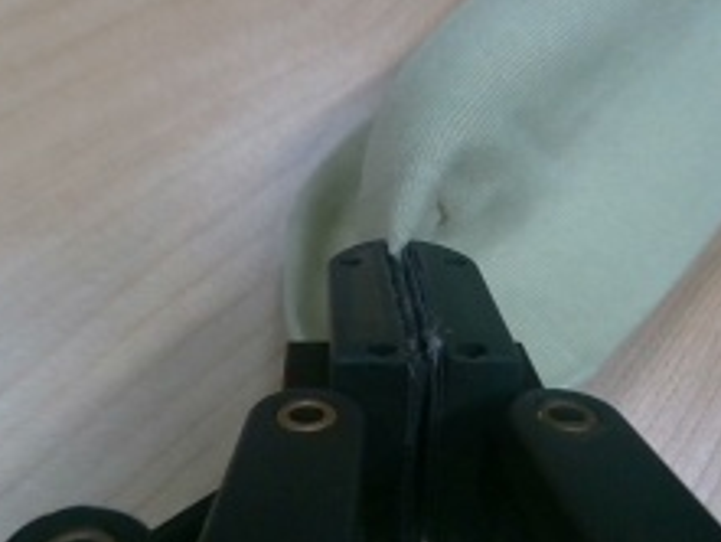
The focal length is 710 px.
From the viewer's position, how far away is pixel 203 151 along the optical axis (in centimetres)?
16.8

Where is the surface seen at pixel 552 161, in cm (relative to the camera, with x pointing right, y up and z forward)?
(4.3, 2.4, 16.1)

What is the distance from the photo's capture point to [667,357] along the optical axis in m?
0.169

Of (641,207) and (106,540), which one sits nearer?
(106,540)

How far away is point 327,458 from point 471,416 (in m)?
0.022

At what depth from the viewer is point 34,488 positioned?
0.436 ft

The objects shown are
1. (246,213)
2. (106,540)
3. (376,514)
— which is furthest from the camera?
(246,213)

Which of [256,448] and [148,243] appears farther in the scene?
[148,243]

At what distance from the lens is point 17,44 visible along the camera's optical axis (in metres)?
0.171

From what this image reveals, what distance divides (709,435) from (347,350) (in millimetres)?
116

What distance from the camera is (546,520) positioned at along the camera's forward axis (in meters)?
0.065

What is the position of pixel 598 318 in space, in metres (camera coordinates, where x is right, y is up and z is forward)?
(0.053, -0.011, 0.160)

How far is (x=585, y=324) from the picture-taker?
15.7 centimetres

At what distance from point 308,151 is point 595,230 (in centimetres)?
7.0

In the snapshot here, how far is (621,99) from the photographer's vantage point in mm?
171

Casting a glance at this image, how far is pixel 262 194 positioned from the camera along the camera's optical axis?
16.7cm

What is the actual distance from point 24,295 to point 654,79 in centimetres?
15.4

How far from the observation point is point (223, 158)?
0.169 metres

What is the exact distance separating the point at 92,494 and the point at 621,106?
14.5 centimetres

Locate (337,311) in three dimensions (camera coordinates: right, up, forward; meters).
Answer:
(-0.003, -0.005, 0.091)

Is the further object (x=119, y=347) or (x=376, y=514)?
(x=119, y=347)

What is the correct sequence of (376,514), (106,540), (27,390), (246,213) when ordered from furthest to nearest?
(246,213) > (27,390) > (376,514) > (106,540)

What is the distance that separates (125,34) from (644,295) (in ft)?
0.465
